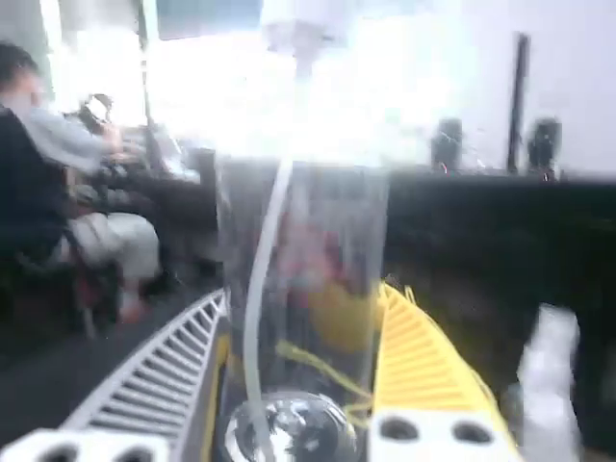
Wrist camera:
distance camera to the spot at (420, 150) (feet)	6
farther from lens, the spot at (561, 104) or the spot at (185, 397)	spot at (561, 104)
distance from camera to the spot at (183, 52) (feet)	8
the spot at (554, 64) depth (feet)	5
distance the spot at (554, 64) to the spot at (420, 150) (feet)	2
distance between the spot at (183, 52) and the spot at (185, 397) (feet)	9
